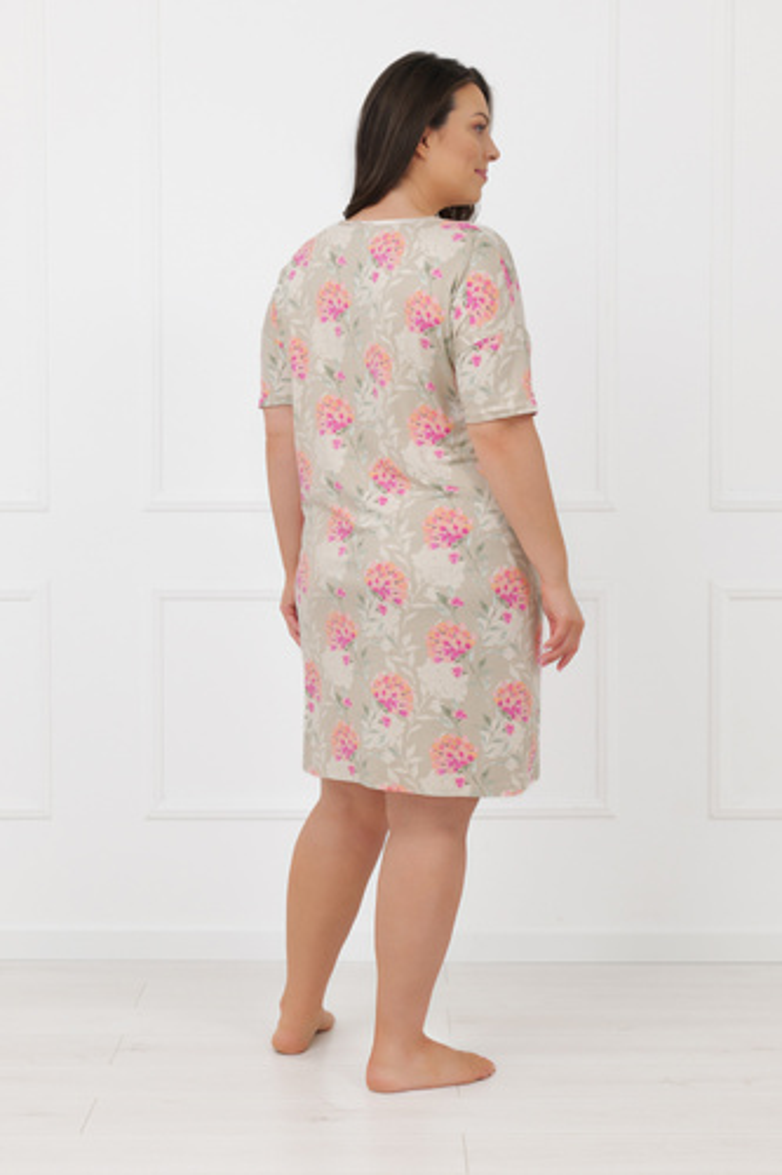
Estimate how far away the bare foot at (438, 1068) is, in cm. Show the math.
Edges: (366, 1075), (492, 1062)
True size ~ 21.4 cm
Size in the image = sqrt((492 - 366)**2 + (1075 - 1062)**2) = 127 px
Focal length ~ 1630 px
Depth = focal length * true size / size in the image = 1630 * 21.4 / 127 = 274.7 cm
